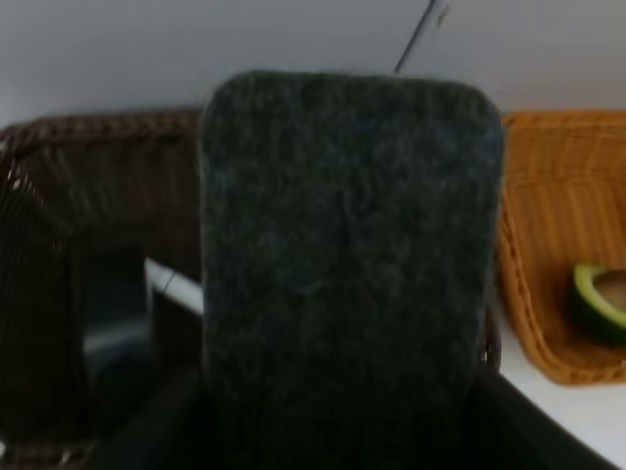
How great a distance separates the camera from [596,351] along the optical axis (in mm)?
443

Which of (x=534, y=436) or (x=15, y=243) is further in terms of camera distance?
(x=15, y=243)

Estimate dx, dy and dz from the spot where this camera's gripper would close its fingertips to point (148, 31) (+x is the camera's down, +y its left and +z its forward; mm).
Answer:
(-147, 99, 214)

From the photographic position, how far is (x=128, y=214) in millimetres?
431

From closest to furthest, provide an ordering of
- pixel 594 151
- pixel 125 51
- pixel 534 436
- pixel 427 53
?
pixel 534 436 < pixel 125 51 < pixel 427 53 < pixel 594 151

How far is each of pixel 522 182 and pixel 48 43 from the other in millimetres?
367

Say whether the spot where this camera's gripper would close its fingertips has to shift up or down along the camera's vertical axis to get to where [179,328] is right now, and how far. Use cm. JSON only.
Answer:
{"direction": "down", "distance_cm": 3.2}

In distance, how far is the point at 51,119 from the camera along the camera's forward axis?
1.228 ft

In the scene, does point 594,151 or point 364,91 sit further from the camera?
point 594,151

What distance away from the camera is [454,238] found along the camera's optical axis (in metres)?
0.101

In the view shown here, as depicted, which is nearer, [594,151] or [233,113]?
[233,113]

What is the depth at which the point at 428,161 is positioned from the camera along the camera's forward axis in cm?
9.7

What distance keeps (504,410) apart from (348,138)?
52 mm

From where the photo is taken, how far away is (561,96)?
0.483m

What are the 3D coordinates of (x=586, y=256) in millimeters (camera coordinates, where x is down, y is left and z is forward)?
(14, -221, 492)

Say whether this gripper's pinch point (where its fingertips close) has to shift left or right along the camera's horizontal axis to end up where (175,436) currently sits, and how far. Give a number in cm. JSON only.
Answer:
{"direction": "left", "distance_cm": 2.7}

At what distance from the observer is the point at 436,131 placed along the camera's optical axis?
0.096 metres

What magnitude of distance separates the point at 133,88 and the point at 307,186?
0.327 metres

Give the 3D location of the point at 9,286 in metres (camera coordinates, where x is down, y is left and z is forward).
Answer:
(0.028, 0.181, 0.352)

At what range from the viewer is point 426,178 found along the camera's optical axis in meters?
0.097

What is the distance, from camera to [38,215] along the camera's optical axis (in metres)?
0.394

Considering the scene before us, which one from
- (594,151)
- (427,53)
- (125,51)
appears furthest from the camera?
(594,151)

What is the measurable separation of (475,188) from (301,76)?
0.034m

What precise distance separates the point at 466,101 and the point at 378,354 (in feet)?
0.152

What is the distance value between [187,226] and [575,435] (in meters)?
0.372

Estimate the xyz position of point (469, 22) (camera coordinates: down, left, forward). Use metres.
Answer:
(-0.134, -0.094, 0.370)

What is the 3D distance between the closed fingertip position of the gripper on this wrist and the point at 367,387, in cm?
1.6
